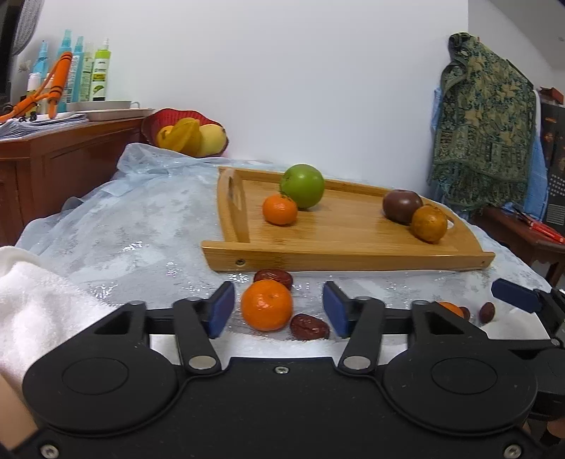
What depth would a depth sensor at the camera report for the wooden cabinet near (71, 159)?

About 0.302 m

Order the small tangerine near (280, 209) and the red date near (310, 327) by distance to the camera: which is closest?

The red date

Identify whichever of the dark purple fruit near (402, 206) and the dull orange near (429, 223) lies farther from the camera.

The dark purple fruit

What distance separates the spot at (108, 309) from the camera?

About 0.142 m

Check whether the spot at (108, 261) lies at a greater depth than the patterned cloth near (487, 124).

Nope

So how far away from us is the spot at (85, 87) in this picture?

About 0.483 m

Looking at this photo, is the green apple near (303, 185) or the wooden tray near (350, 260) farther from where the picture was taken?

The green apple

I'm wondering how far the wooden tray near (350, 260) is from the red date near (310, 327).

About 0.086 m

